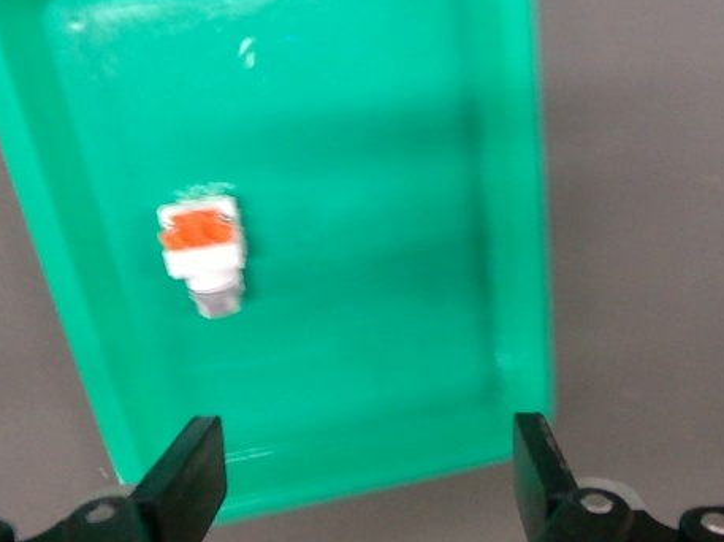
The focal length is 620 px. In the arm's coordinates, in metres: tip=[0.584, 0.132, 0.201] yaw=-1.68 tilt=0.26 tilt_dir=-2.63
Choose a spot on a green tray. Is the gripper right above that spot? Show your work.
Green tray: pixel (328, 59)
Spot straight below the gripper: (337, 239)
Gap right in the image ≈ 0.000 m
Gap up in the image ≈ 0.101 m
Image right, in the arm's axes = (cos(yaw), sin(yaw)) = (cos(-1.68), sin(-1.68)) = (-0.109, -0.994)
Image up, in the arm's axes = (-sin(yaw), cos(yaw)) = (0.994, -0.109)
Move = gap right × image right + gap up × image up = 0.000 × (-0.109, -0.994) + 0.101 × (0.994, -0.109) = (0.100, -0.011) m
New position = tip + move = (0.584, 0.132) + (0.100, -0.011) = (0.684, 0.121) m
Distance to move = √(0.100² + (-0.011)²) = 0.101 m
Lined up (within 0.02 m)? 0.101 ≥ 0.02, so no
